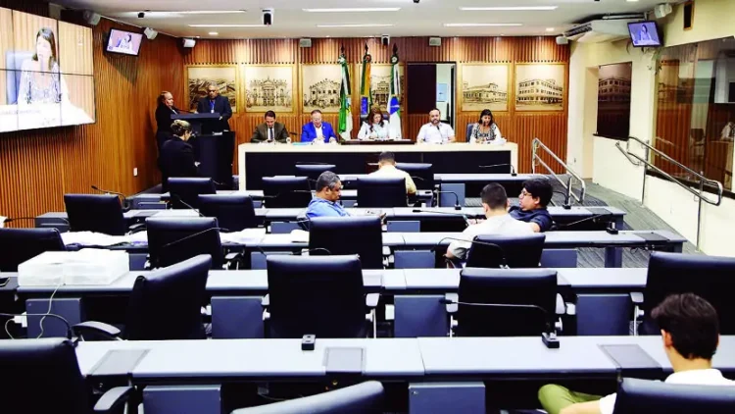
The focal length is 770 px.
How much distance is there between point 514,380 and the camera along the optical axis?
9.82 feet

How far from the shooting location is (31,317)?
415 centimetres

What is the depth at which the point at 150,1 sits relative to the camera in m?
9.77

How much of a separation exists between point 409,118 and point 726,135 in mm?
7834

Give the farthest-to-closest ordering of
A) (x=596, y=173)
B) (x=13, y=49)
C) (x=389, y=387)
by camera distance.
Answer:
1. (x=596, y=173)
2. (x=13, y=49)
3. (x=389, y=387)

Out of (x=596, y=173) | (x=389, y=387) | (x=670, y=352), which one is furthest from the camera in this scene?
(x=596, y=173)

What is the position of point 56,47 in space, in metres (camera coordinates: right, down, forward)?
(-3.93, -2.01, 9.70)

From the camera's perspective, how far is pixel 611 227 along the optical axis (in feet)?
22.9

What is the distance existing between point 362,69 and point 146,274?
1190 centimetres

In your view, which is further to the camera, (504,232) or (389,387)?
(504,232)

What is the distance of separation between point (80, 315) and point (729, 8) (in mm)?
7973

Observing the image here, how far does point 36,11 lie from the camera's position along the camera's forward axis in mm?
9875

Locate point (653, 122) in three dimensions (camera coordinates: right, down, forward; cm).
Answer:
(425, -126, 1142)

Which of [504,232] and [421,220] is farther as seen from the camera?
[421,220]

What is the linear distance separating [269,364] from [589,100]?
1302 cm

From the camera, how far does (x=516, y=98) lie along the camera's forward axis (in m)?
15.9

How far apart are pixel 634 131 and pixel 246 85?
25.9 feet

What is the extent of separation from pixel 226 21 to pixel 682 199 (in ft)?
24.3

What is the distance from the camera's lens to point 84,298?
420 centimetres

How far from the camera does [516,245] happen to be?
15.1 ft

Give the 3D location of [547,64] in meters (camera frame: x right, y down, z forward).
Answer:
(3.73, -2.95, 15.91)

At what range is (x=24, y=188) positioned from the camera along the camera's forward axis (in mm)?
9188

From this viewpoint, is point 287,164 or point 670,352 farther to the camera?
point 287,164
